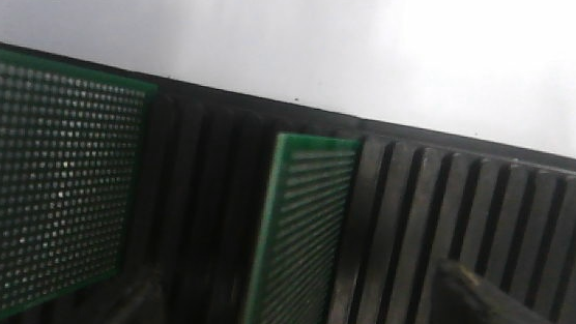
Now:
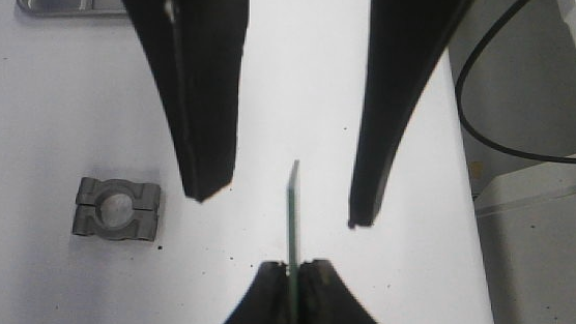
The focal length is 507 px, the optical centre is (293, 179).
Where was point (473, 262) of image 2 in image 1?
out of view
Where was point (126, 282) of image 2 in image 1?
out of view
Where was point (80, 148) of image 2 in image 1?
out of view
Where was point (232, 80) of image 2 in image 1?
moved
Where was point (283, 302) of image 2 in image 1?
on the gripper
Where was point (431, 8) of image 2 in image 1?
moved
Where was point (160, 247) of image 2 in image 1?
out of view
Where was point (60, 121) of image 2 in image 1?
out of view
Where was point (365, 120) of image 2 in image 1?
moved
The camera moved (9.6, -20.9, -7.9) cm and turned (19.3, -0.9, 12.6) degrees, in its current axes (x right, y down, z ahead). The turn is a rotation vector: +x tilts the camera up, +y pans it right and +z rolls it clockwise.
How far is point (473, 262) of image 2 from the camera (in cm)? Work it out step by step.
In image 1: out of view, so can't triangulate
Depth by eye ~ 33.5 cm
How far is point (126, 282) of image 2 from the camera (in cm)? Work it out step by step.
In image 1: out of view, so can't triangulate
Depth by eye ~ 33.1 cm
